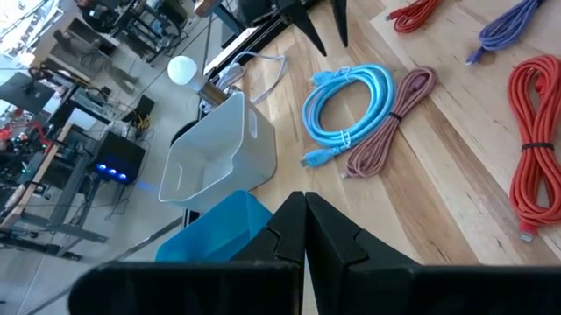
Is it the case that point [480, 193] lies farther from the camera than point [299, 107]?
no
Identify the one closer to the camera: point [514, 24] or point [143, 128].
point [514, 24]
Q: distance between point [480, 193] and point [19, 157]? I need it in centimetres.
414.6 centimetres
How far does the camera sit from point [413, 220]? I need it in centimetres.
27.1 centimetres
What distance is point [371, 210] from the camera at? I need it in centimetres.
30.5 centimetres
